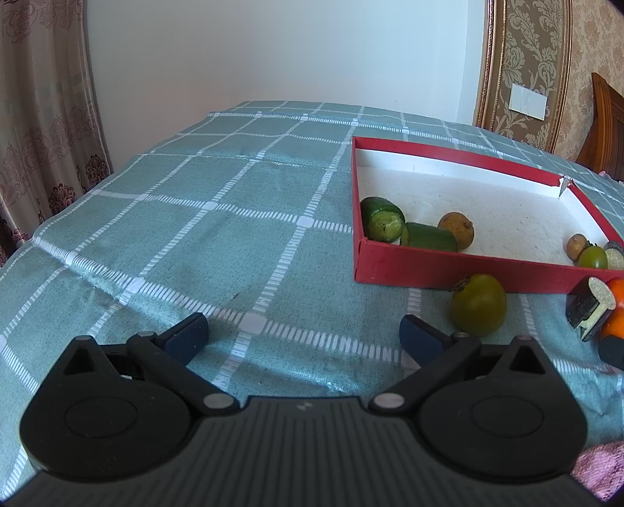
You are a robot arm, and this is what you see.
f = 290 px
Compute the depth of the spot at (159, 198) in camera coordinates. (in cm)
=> 26.5
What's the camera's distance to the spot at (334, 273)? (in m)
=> 0.189
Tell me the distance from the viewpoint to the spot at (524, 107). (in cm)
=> 64.7
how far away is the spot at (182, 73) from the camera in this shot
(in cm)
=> 69.5
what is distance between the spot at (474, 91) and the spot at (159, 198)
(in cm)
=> 86.4
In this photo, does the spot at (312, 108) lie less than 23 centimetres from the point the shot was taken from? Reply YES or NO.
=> NO
